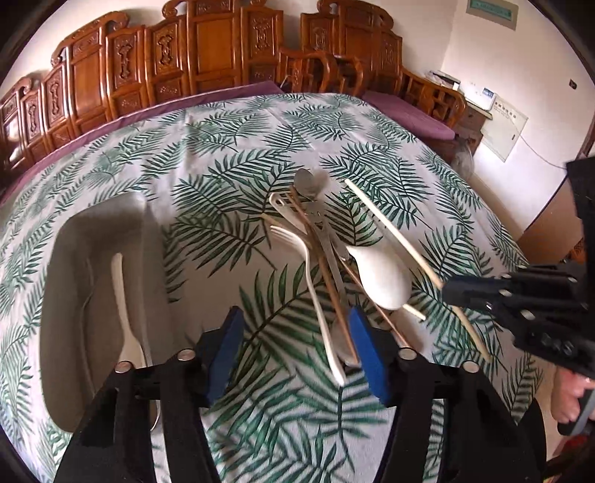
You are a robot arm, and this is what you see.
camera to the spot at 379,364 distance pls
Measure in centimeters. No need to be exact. Roughly 7 centimeters
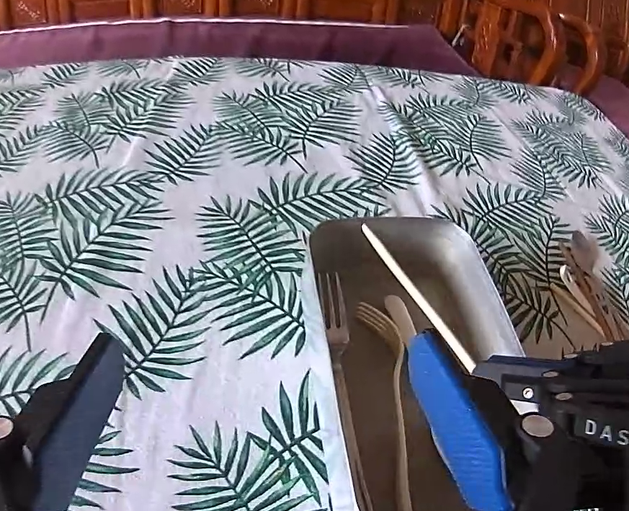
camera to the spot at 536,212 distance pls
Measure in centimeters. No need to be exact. Roughly 44 centimeters
